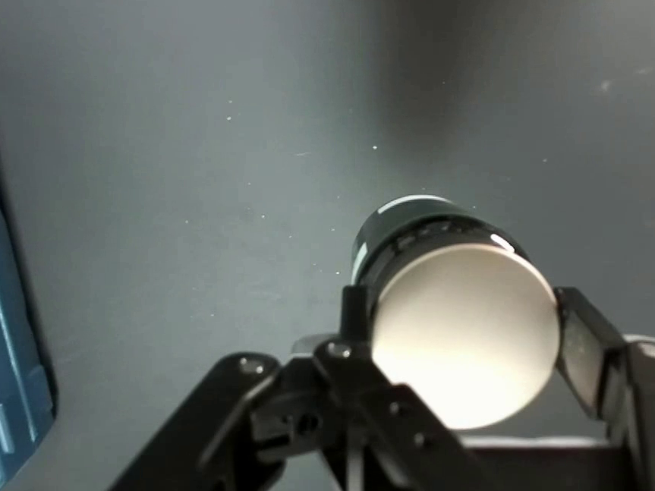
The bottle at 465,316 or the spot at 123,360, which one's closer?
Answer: The bottle at 465,316.
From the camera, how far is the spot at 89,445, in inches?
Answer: About 21.8 in.
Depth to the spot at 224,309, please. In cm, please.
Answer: About 50.8 cm.
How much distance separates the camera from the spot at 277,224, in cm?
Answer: About 48.4 cm.
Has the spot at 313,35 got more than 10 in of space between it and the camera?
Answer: Yep.
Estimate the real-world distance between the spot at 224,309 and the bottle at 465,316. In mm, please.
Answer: About 381 mm.
